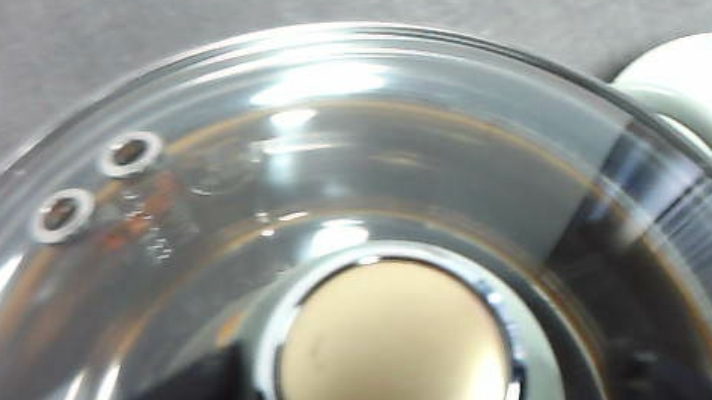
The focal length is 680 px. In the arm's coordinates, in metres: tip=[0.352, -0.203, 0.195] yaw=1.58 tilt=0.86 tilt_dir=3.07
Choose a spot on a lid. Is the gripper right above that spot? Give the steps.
Lid: at (421, 314)
Going straight down, the gripper lands at: (427, 359)
Gap right in the image: about -0.002 m
Gap up in the image: about 0.004 m
Image right, in the arm's axes = (cos(yaw), sin(yaw)) = (cos(1.58), sin(1.58)) = (-0.009, 1.000)
Image up, in the arm's axes = (-sin(yaw), cos(yaw)) = (-1.000, -0.009)
Move = gap right * image right + gap up * image up = -0.002 * (-0.009, 1.000) + 0.004 * (-1.000, -0.009) = (-0.004, -0.002) m
New position = tip + move = (0.352, -0.203) + (-0.004, -0.002) = (0.348, -0.205) m
Distance to move = sqrt((-0.004)^2 + (-0.002)^2) = 0.004 m
Lined up (within 0.02 m)? 0.004 < 0.02, so yes
